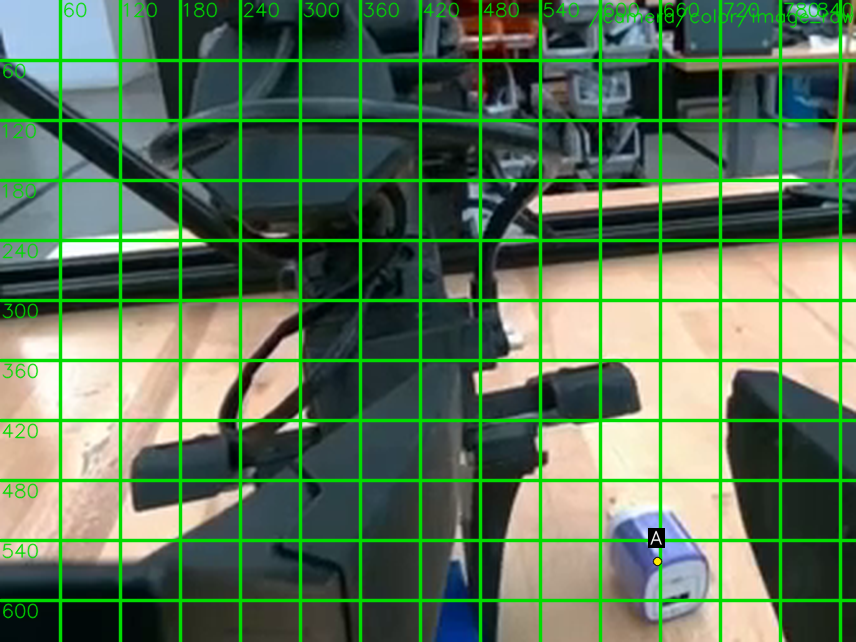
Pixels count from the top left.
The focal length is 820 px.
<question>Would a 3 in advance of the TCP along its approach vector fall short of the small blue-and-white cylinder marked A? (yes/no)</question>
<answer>Yes.</answer>
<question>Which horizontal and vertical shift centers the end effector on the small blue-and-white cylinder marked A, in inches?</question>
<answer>1.7 in to the right, 6.4 in down.</answer>
